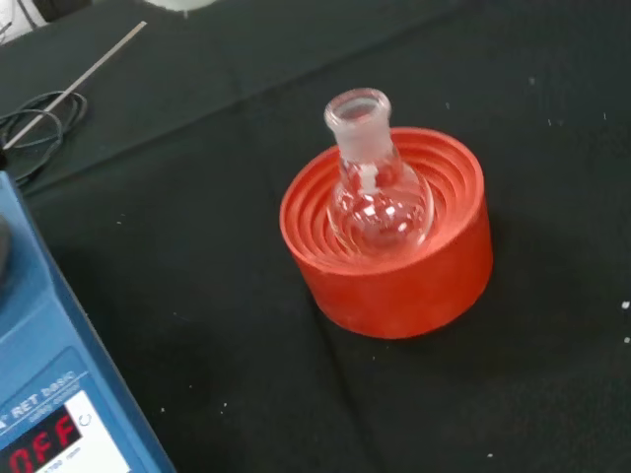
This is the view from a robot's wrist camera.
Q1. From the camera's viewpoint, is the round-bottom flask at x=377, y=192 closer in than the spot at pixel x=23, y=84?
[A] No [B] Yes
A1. [B]

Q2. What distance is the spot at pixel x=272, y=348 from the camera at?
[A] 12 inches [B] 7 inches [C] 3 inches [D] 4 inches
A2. [A]

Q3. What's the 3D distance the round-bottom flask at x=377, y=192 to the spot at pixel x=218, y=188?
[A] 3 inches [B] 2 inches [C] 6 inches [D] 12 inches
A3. [C]

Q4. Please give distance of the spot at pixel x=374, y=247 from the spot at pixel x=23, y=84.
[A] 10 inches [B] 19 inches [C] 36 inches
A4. [B]

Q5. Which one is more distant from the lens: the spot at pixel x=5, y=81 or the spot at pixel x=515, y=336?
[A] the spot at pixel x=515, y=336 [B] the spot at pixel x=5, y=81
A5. [B]

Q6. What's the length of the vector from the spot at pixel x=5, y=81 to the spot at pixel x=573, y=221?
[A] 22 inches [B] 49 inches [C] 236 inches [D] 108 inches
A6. [A]

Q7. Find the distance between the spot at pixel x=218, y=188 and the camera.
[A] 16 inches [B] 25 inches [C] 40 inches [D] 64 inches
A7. [A]

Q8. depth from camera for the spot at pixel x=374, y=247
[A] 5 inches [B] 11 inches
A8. [B]

